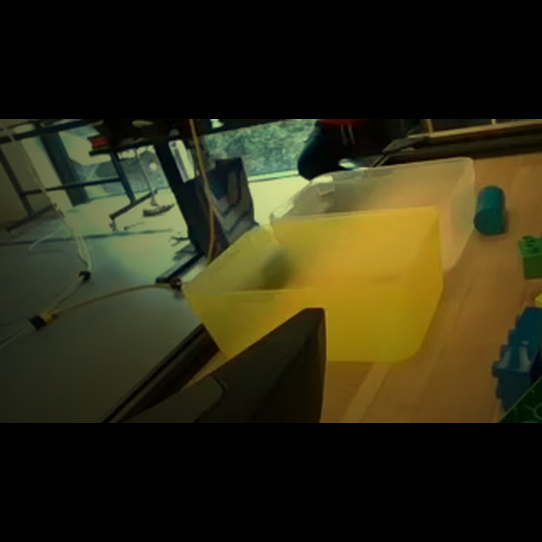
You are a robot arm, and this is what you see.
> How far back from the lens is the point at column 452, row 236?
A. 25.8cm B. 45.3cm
B
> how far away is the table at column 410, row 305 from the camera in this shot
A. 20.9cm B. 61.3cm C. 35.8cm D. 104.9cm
C
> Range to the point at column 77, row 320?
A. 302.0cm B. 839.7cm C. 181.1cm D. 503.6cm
A
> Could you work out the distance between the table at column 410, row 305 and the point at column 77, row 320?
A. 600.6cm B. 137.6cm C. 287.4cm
C
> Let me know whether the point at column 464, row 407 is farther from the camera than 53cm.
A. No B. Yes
A
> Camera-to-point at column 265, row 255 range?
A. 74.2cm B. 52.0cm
B
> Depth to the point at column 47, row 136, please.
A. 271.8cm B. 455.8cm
B
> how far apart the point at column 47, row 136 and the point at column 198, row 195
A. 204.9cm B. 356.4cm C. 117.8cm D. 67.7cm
A
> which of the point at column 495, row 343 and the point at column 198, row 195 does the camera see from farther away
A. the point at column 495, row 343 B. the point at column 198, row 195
B
